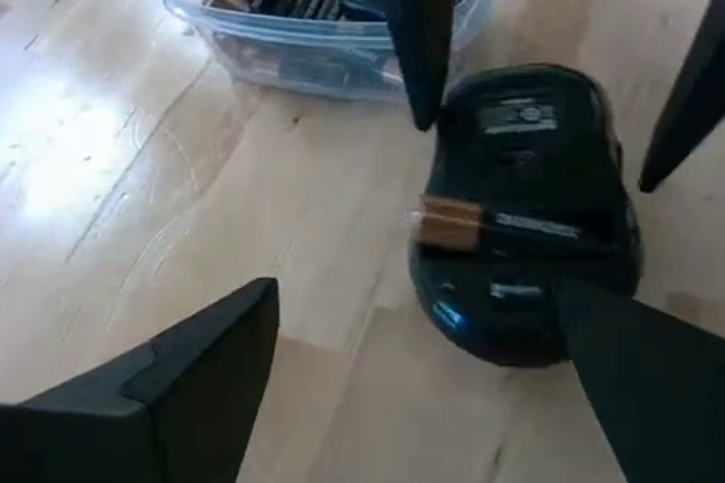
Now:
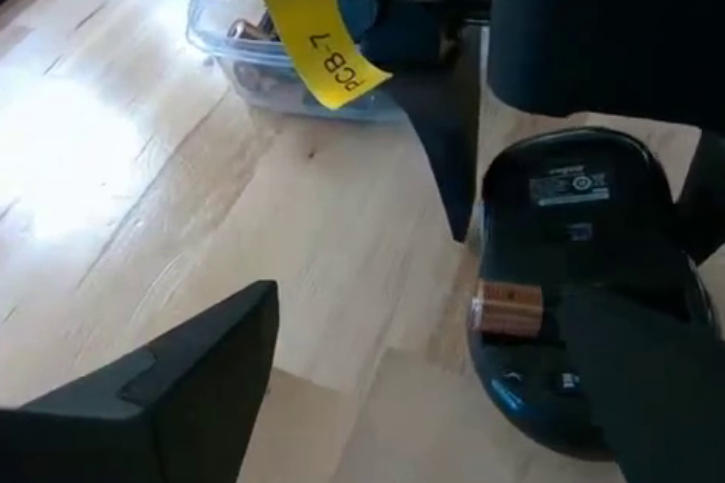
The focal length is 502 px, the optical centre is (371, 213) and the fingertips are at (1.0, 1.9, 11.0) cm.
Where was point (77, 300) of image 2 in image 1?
[67, 274]
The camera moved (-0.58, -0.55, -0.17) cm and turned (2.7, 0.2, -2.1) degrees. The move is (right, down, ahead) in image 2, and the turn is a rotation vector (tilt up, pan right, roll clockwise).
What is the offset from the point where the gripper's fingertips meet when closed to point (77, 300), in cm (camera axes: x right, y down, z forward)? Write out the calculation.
In image 1: (67, 274)
Lens distortion: small
Without the rotation = (67, 274) rotated by (-2.7, -0.2, 2.1) degrees = (60, 287)
Shift in x = 60 - 77 = -17 px
Pixels from centre = 60 - 371 = -311 px
Depth = (focal length · move right - pixels from centre · move ahead) / shift = (502 · (-0.58) - (-311) · (-0.17)) / (-17) = (-291.16 - 52.87) / (-17) = -344.03 / (-17) = 20.2 cm
Right of the camera ≈ -12.0 cm
Down from the camera ≈ 3.5 cm
From the fingertips = (right, down, depth) - fingertips = (-12.0, 3.5, 20.2) - (1.0, 1.9, 11.0) = (-13.0, 1.6, 9.2) cm
Between the fingers? no
